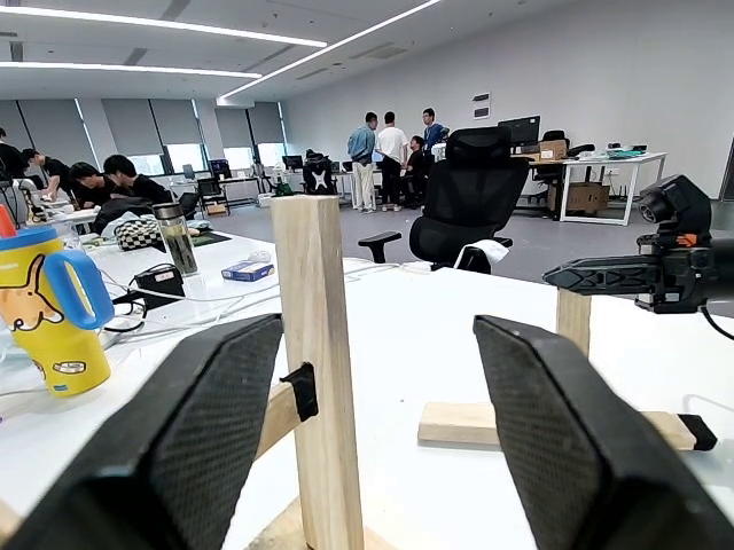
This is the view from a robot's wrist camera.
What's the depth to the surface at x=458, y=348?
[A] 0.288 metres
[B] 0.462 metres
B
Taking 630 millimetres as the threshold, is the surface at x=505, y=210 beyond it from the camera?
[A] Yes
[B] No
A
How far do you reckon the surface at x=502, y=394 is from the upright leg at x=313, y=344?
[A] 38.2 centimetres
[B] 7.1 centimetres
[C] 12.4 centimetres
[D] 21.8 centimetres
C
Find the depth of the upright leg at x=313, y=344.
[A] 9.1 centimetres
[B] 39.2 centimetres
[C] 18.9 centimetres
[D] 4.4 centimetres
C
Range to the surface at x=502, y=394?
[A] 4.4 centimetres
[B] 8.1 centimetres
B
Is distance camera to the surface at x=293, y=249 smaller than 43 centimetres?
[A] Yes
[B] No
A
